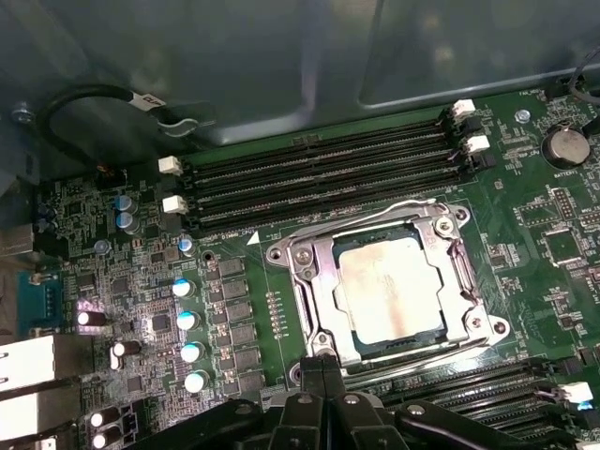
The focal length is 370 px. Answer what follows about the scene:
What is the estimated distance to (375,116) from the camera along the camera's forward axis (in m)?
0.200

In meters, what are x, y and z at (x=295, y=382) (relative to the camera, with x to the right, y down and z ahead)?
(-0.001, 0.067, 0.162)

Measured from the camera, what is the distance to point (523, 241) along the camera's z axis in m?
0.182

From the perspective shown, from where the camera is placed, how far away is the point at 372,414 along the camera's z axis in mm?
100

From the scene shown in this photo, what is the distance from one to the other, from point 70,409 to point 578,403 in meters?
0.208

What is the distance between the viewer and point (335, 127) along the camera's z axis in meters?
0.198

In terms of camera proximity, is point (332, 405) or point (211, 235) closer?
point (332, 405)

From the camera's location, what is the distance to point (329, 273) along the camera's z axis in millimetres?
171

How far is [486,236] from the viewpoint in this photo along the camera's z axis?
0.183 m

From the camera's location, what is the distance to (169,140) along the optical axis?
0.597 feet

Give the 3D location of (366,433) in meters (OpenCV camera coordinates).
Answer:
(0.016, 0.049, 0.089)

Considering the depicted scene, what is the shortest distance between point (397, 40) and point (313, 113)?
0.176 ft

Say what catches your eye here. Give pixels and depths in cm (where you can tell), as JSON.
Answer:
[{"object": "coin battery", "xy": [564, 146], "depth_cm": 19.0}, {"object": "cpu", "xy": [390, 285], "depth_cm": 16.8}, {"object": "thin wire lever", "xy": [375, 213]}]

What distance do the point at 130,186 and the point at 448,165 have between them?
16.3 centimetres

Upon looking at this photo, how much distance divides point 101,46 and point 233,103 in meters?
0.059

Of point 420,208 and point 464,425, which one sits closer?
point 464,425

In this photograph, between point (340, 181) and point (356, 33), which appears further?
point (340, 181)

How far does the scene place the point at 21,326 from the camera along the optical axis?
0.158 m
